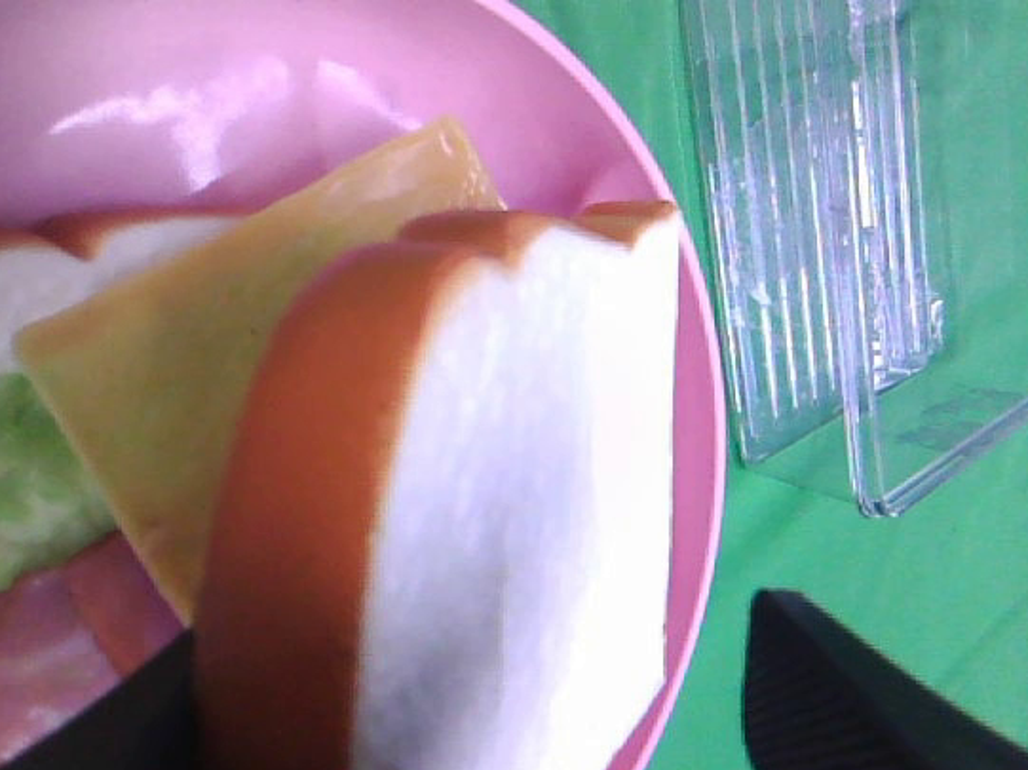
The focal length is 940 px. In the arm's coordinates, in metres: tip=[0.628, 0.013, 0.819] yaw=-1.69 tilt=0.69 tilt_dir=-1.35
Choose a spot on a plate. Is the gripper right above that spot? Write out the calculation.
Plate: pixel (59, 105)
Spot straight below the gripper: (505, 661)
Gap right in the image ≈ -0.030 m
Gap up in the image ≈ 0.074 m
Image right, in the arm's axes = (cos(yaw), sin(yaw)) = (cos(-1.69), sin(-1.69)) = (-0.119, -0.993)
Image up, in the arm's axes = (-sin(yaw), cos(yaw)) = (0.993, -0.119)
Move = gap right × image right + gap up × image up = -0.030 × (-0.119, -0.993) + 0.074 × (0.993, -0.119) = (0.077, 0.021) m
Goal = tip + move = (0.628, 0.013) + (0.077, 0.021) = (0.705, 0.034) m
Distance to move = √(0.077² + 0.021²) = 0.080 m
Lined up (within 0.02 m)? 0.080 ≥ 0.02, so no
